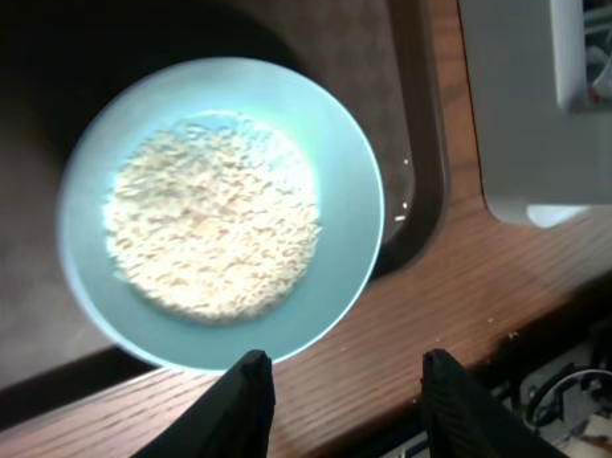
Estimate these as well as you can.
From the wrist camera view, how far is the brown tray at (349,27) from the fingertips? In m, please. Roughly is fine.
I estimate 0.18 m.
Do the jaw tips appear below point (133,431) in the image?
No.
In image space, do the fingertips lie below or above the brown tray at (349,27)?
The fingertips appear below the brown tray at (349,27) in the picture.
